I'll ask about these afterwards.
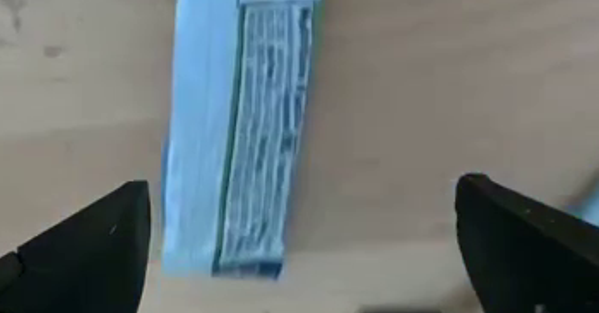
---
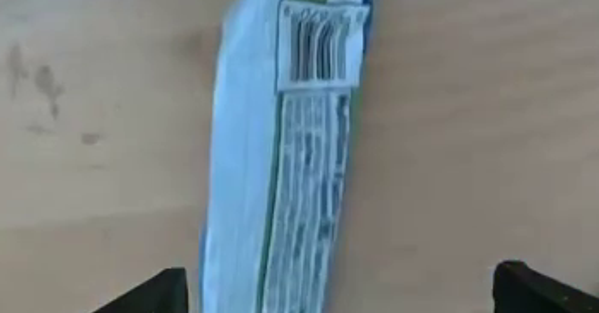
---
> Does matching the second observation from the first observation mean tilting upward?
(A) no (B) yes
B
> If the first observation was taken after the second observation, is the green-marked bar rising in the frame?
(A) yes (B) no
A
